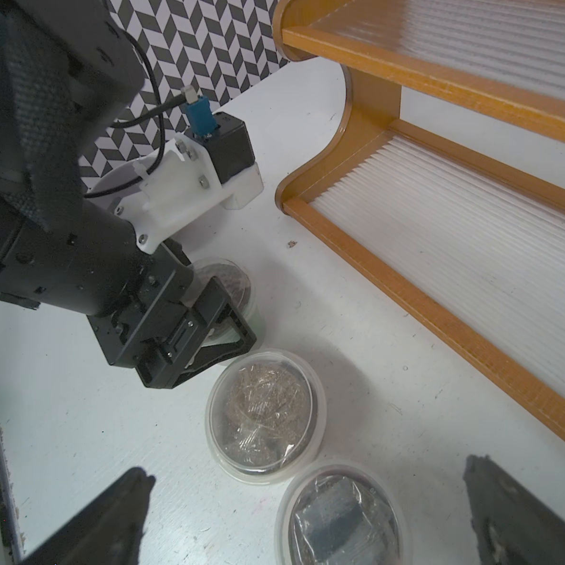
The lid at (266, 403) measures 7.7 cm across.
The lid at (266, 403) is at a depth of 20.4 cm.
